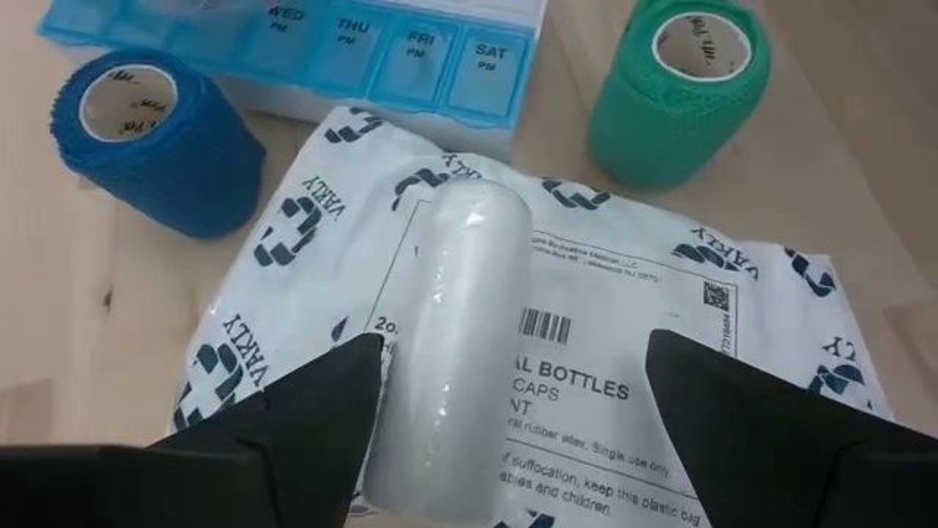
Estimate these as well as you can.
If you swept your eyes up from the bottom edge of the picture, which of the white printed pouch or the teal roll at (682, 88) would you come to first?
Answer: The white printed pouch.
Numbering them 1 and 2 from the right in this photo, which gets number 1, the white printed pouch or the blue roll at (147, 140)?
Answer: The white printed pouch.
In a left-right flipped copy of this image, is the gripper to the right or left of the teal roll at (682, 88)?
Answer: Right.
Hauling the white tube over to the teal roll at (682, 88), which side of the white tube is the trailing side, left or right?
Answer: Left.
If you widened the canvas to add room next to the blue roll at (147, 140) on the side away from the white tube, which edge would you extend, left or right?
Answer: Left.
